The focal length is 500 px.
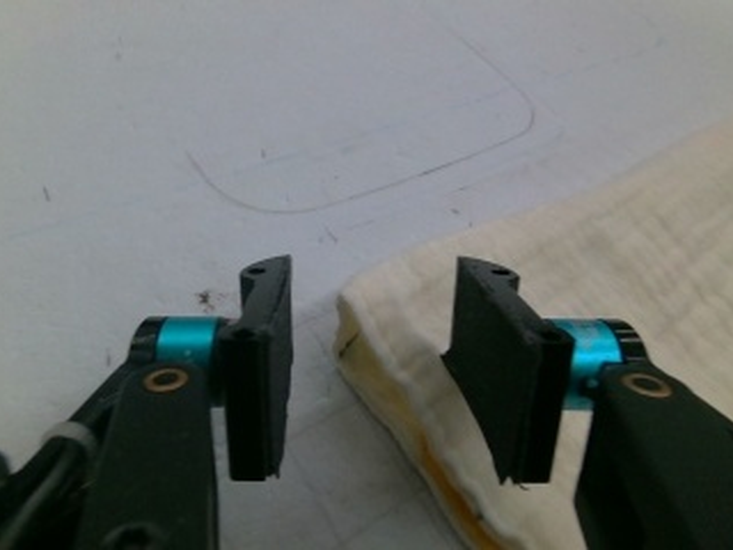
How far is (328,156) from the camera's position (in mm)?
170

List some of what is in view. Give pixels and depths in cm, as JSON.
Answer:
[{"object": "cloth", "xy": [665, 230], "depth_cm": 18.6}]

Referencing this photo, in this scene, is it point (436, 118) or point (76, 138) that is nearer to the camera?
point (76, 138)

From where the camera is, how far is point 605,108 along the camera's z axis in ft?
0.749

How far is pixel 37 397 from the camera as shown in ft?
0.340

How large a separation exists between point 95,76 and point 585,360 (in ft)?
0.586

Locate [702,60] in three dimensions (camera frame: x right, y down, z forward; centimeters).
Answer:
(17.8, -11.4, 27.9)

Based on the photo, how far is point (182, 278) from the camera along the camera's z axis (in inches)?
5.10

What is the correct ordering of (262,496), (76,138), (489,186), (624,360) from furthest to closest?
1. (489,186)
2. (76,138)
3. (262,496)
4. (624,360)

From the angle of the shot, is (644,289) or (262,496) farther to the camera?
(644,289)

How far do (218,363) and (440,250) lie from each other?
83 millimetres

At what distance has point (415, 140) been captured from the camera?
186mm

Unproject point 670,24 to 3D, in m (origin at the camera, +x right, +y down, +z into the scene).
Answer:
(0.175, -0.145, 0.301)

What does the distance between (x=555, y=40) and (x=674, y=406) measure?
0.789 feet

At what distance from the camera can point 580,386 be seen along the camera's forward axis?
79mm

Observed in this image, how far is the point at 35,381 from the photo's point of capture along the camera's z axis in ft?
0.346

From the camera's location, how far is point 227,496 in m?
0.101

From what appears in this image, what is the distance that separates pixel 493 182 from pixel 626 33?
0.171 meters
